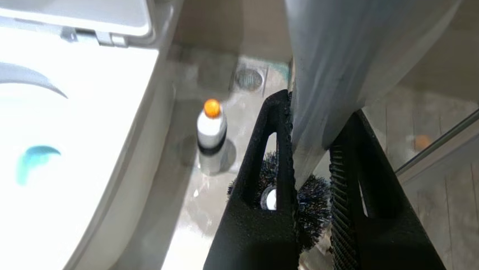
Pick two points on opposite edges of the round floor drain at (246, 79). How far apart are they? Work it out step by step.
Real size ~ 8.0 cm
Opposite edges: (235, 79), (262, 79)
Apparent size = 262 - 235 = 27 px
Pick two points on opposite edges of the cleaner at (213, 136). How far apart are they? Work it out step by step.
Real size ~ 6.1 cm
Opposite edges: (197, 136), (226, 136)
Apparent size = 226 - 197 = 29 px
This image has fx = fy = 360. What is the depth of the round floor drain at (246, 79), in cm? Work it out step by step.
Distance = focal length * real size / apparent size = 360 * 8.0 / 27 = 106.7 cm
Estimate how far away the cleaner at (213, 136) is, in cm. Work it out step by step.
Distance = focal length * real size / apparent size = 360 * 6.1 / 29 = 75.7 cm
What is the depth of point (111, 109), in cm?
51.6
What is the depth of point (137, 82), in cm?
53.8
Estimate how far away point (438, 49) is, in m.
0.906
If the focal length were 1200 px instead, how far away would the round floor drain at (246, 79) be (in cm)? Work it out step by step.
Distance = focal length * real size / apparent size = 1200 * 8.0 / 27 = 355.6 cm
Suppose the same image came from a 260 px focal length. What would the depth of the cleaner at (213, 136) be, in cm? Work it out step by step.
Distance = focal length * real size / apparent size = 260 * 6.1 / 29 = 54.7 cm
